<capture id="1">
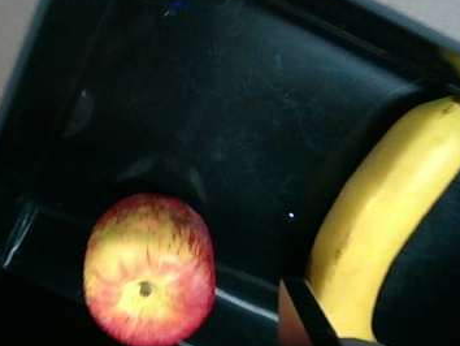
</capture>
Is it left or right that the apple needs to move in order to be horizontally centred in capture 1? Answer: right
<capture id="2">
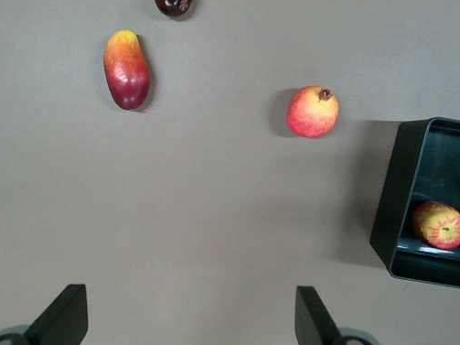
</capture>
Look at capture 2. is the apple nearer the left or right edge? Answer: right
